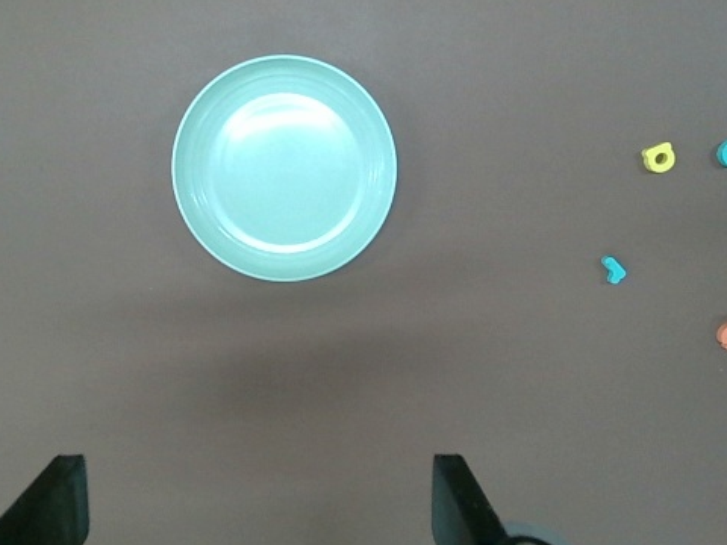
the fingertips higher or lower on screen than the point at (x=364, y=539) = higher
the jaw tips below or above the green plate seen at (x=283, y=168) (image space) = below
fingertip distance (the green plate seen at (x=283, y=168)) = 15.4 in
